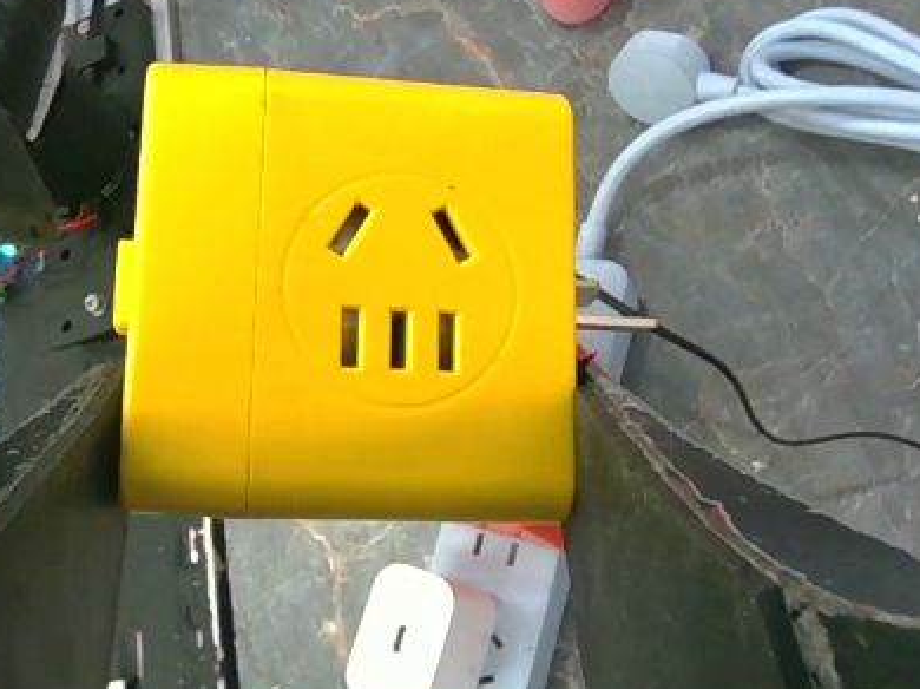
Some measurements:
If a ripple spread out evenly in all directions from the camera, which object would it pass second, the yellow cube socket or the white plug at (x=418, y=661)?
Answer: The white plug.
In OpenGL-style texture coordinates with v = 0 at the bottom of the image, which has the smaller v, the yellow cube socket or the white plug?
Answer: The white plug.
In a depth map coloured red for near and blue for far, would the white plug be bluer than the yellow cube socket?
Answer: Yes.
